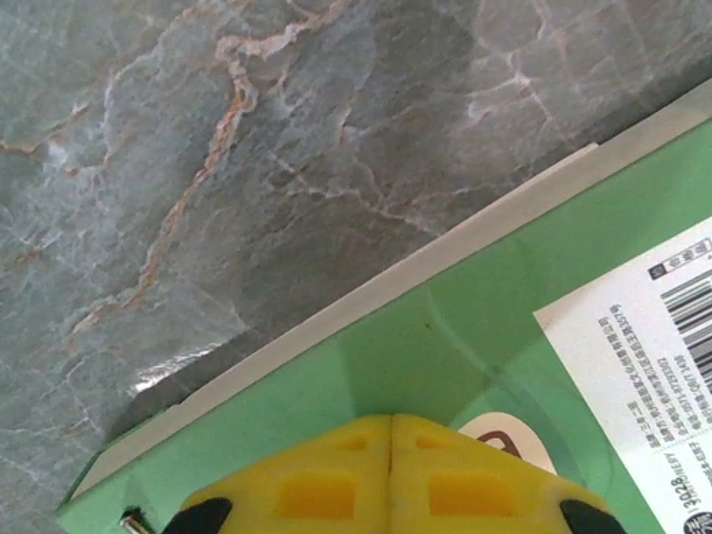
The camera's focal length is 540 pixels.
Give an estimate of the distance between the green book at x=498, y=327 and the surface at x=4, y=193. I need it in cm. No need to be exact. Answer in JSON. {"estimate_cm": 8}
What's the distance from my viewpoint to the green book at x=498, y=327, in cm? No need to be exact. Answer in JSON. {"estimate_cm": 8}
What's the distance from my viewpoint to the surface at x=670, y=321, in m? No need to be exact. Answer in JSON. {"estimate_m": 0.08}
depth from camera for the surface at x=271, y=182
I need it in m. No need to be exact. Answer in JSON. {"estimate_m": 0.09}
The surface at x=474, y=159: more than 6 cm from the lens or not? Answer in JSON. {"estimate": true}
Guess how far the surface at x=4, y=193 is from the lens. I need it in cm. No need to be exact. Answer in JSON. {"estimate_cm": 9}
